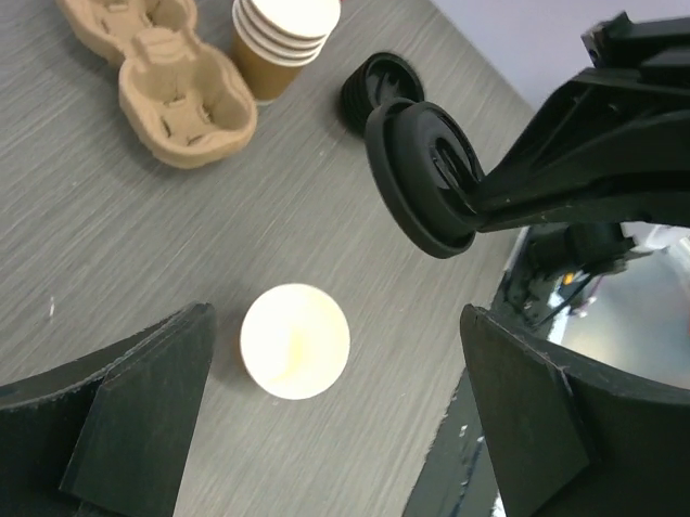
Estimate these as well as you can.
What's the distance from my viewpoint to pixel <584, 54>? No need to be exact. 668mm
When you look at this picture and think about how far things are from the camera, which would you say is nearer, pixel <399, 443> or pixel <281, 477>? pixel <281, 477>
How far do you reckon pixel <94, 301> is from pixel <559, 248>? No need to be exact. 534mm
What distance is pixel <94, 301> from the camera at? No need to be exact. 354mm
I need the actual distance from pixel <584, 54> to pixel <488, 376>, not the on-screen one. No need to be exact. 735mm
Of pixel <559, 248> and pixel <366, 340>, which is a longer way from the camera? pixel <559, 248>
